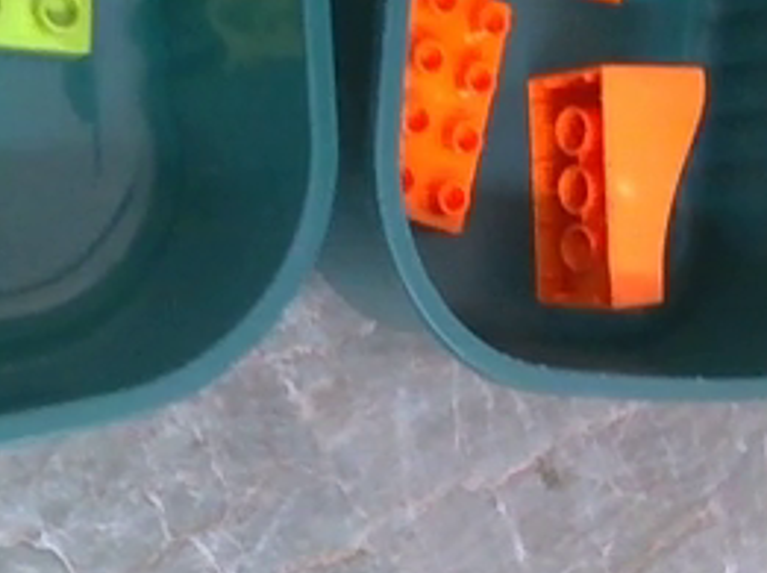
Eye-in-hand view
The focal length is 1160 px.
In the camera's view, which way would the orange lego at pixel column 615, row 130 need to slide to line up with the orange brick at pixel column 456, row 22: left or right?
left
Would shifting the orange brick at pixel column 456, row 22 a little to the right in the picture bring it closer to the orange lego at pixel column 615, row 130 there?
yes
